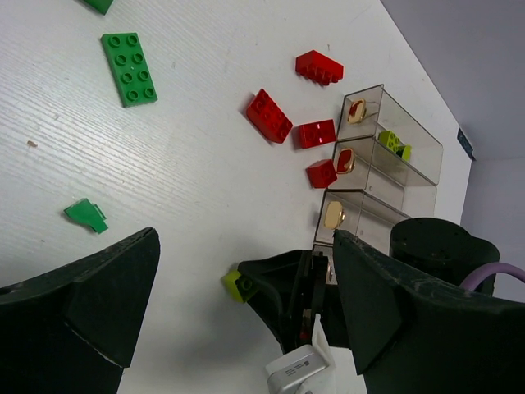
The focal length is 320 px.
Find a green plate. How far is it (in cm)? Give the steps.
Pixel: (129, 68)
Edges: (112, 73), (146, 62)
Apparent size = √((146 - 112)² + (73 - 62)²) = 36 px
Actual size ≈ 3.3 cm
Distance = focal length × actual size / apparent size = 320 × 3.3 / 36 = 29.3 cm
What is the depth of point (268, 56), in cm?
40.8
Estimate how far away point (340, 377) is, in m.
0.508
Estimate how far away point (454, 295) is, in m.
0.072
